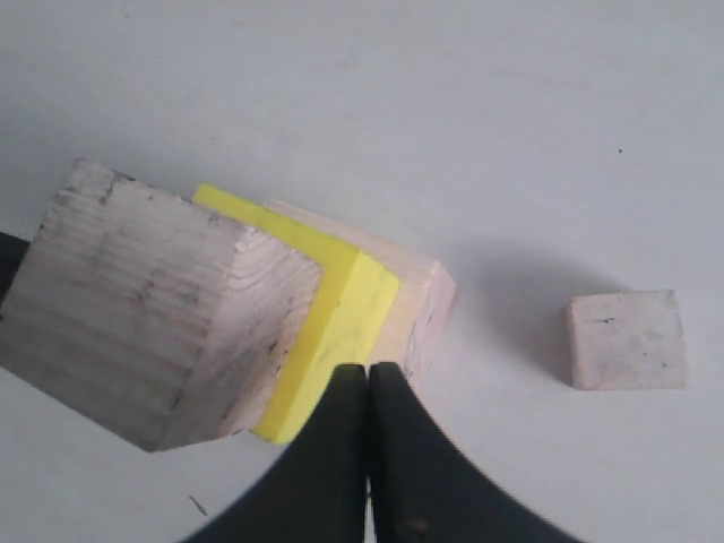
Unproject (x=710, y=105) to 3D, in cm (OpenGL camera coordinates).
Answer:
(16.9, 6.9, -27.1)

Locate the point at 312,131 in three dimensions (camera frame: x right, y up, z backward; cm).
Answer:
(-2.8, 7.0, -33.0)

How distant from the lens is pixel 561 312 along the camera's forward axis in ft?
0.887

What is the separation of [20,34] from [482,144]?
357 millimetres

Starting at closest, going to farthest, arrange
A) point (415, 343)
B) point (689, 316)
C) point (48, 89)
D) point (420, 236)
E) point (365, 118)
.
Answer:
point (415, 343)
point (689, 316)
point (420, 236)
point (365, 118)
point (48, 89)

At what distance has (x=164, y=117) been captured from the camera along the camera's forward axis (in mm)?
364

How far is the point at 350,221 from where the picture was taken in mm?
311

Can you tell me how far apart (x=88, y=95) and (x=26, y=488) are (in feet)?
0.834

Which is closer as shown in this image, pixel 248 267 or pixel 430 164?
pixel 248 267

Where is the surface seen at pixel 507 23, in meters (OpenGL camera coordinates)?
(0.081, 0.125, -0.310)

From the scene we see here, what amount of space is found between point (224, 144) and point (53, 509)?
0.780ft

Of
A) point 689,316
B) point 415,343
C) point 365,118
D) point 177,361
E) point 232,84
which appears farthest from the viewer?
point 232,84

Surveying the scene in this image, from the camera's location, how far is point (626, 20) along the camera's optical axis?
292 millimetres

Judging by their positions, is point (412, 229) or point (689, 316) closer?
point (689, 316)

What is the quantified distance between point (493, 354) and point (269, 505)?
222 mm

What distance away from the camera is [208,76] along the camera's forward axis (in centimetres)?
36.1

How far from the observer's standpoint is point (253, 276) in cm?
11.7

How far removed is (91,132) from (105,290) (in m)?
0.305

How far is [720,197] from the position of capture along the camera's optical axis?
26.2 cm

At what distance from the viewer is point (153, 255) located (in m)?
0.115

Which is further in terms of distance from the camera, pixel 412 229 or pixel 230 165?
pixel 230 165

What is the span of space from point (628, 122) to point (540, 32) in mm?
69

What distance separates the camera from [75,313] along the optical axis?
0.118 meters
